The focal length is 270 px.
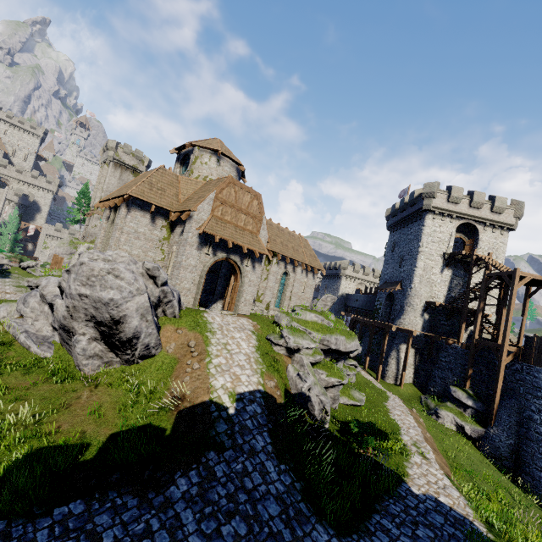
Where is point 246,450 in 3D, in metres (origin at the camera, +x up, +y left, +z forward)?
(-5.77, 0.80, 8.69)

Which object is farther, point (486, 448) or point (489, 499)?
point (486, 448)

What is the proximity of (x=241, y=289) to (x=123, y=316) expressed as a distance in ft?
30.6

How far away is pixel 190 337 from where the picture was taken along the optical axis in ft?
45.6

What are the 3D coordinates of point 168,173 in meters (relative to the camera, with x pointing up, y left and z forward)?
(7.11, 7.48, 19.70)

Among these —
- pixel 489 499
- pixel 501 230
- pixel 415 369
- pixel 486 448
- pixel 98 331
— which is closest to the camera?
pixel 98 331

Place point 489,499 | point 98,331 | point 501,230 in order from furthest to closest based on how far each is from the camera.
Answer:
point 501,230
point 489,499
point 98,331

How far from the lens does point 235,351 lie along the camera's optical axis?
1356cm

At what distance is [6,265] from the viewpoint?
42.2 m

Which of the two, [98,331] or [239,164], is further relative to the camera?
[239,164]

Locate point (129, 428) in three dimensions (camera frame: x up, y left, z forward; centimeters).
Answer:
(-565, 504, 969)

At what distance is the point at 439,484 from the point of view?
37.0ft

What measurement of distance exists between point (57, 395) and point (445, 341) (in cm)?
3012

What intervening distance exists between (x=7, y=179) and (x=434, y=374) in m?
97.8

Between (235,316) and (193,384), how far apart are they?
8445 millimetres

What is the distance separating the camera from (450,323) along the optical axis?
30359mm

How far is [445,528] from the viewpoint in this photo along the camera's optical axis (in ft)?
28.8

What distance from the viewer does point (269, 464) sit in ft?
28.0

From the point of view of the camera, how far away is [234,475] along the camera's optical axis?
7812 mm

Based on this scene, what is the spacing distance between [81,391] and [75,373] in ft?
4.98

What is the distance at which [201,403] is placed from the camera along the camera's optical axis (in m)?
10.1

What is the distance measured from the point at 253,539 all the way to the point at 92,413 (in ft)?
24.0

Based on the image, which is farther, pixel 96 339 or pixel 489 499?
pixel 489 499
